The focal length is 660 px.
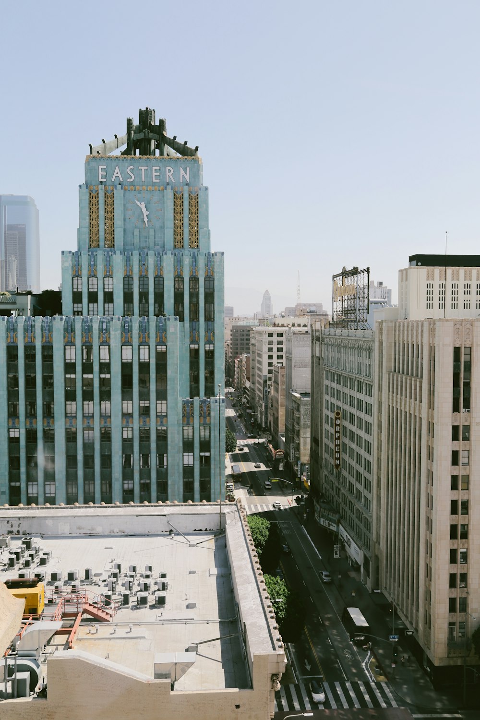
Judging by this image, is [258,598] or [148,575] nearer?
[258,598]

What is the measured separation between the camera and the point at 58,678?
31.7 metres

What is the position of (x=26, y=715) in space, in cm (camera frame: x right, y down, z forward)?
(-1019, 1696, 3144)

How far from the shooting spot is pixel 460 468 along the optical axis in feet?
255

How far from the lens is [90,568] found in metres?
49.7

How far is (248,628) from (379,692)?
4875cm

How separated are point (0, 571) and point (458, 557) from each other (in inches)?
2055

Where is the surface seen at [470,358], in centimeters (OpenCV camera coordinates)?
(2719, -20, 7794)

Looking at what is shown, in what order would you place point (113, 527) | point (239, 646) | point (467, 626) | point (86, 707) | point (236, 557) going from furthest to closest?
point (467, 626) → point (113, 527) → point (236, 557) → point (239, 646) → point (86, 707)

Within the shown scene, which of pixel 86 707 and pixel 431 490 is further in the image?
pixel 431 490

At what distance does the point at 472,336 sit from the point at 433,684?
1608 inches

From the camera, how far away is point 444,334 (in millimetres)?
77438

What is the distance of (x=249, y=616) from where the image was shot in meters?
37.4

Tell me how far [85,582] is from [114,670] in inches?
626

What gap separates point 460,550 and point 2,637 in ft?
197

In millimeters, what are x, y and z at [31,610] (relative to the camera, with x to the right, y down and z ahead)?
(-12821, 15418, 40562)

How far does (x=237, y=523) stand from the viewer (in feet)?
180

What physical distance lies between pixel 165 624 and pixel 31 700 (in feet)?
37.9

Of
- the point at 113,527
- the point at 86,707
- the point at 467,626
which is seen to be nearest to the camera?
the point at 86,707

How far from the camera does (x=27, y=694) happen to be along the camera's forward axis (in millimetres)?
32000

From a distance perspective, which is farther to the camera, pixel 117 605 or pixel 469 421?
pixel 469 421

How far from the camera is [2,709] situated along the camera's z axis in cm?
3091

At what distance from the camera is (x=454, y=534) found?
77.8 metres
